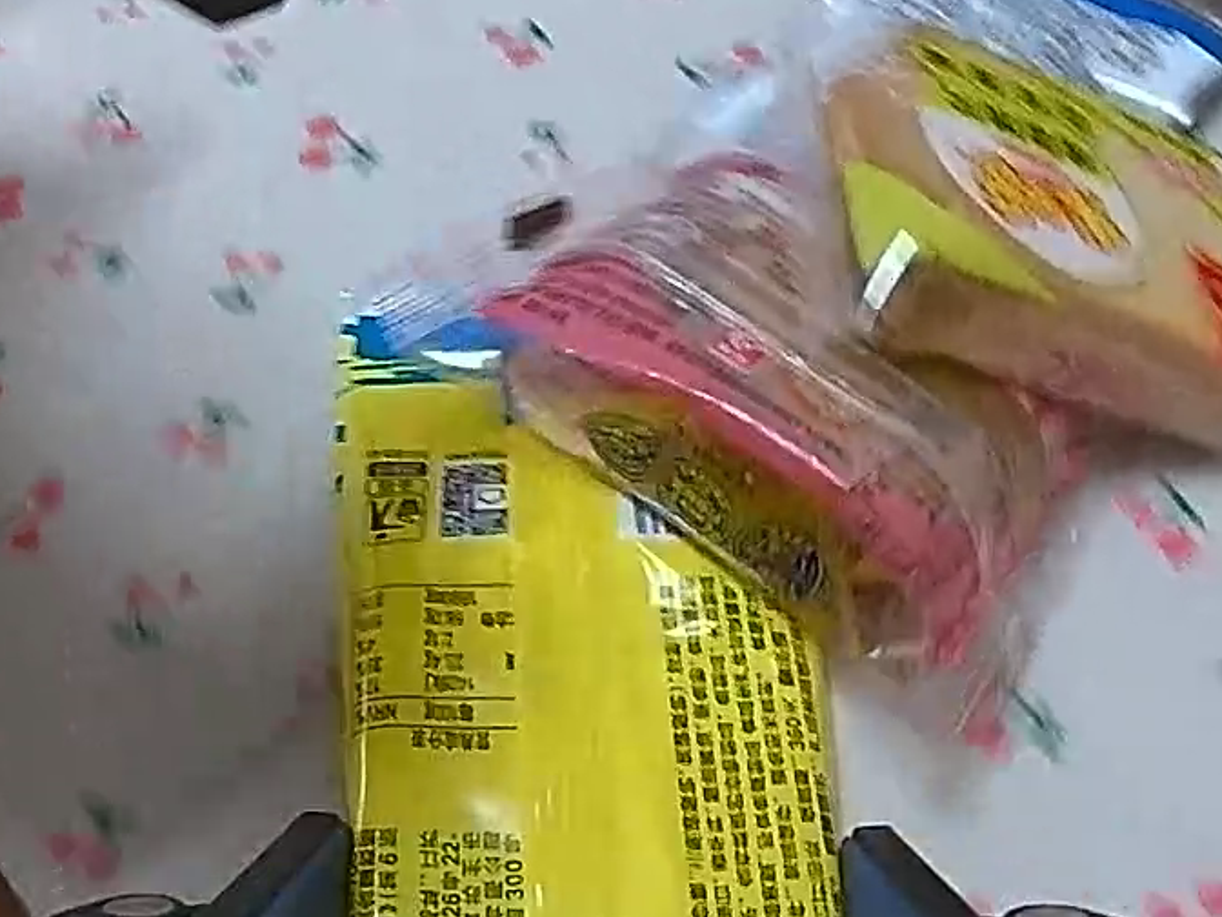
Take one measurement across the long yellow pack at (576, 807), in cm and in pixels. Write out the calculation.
Physical size ≈ 5.2 cm
Endpoints: (350, 807), (831, 809)
Size in pixels = √((831 − 350)² + (809 − 807)²) = 481 px
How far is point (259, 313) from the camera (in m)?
0.213
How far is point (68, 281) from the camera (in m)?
0.216
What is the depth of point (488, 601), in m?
0.155
